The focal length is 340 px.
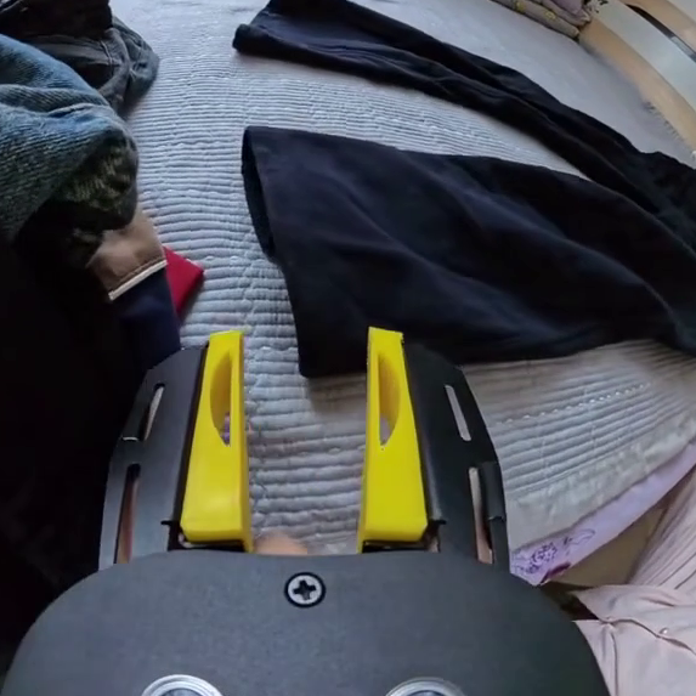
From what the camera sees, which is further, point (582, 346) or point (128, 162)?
point (582, 346)

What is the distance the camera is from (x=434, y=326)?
0.776 ft

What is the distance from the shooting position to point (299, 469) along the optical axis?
0.202 m

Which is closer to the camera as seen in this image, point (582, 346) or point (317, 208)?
point (317, 208)

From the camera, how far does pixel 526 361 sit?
0.280 meters

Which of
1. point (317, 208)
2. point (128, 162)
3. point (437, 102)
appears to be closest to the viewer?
point (128, 162)

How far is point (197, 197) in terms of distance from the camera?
250mm

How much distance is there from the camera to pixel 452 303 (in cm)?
24.2

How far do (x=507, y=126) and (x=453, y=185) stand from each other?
11.42 inches

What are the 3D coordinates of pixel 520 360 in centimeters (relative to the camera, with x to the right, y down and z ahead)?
(14.8, 1.2, 27.6)

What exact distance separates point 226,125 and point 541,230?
332mm

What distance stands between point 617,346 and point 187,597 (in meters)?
0.448

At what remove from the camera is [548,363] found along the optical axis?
28.8 cm

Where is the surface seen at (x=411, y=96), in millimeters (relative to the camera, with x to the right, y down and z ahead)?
(97, -348, 398)

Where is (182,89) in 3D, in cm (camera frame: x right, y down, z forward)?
(-19.0, -30.5, 30.1)

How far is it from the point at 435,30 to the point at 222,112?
0.656m

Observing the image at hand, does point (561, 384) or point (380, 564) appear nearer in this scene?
point (380, 564)

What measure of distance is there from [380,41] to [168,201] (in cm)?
48.9

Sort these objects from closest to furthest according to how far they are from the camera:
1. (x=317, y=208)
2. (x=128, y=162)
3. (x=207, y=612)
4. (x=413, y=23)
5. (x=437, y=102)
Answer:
(x=207, y=612) → (x=128, y=162) → (x=317, y=208) → (x=437, y=102) → (x=413, y=23)

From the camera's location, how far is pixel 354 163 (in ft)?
0.853

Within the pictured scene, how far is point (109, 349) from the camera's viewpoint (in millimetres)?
133

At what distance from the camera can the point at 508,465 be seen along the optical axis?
0.810 ft

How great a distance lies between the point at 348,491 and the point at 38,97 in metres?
0.243
